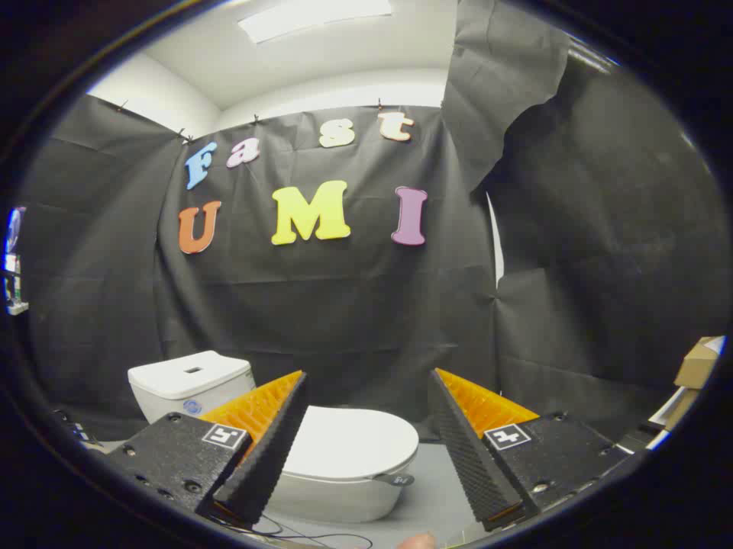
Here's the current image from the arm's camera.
(1) At what distance from the camera does pixel (x=510, y=258) appear?
Solution: 830 mm
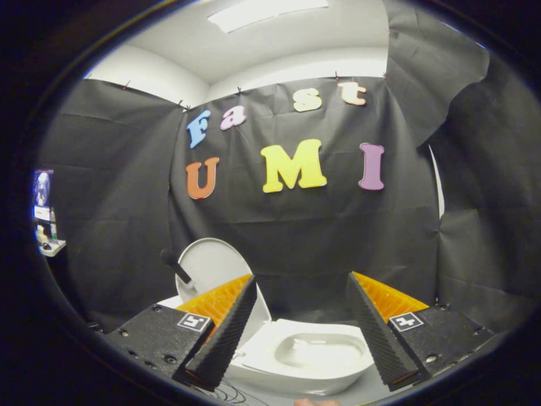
(2) At what distance from the camera does pixel (x=324, y=308) appear?
Solution: 987 mm
